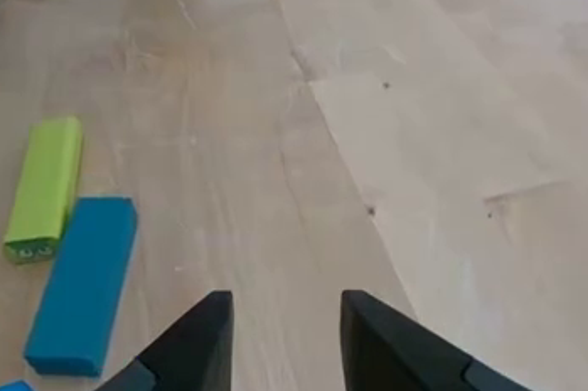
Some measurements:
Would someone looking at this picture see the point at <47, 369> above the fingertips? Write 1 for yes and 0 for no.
0.
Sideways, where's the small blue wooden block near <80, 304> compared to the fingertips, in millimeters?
66 millimeters left.
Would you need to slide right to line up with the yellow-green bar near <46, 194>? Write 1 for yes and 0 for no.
0
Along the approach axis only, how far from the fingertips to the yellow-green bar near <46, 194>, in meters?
~0.127 meters.
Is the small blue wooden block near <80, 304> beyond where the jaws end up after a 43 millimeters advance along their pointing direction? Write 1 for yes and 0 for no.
1
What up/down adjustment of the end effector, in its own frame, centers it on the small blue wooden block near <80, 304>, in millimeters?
42 millimeters down.
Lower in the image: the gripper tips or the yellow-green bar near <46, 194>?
The gripper tips.
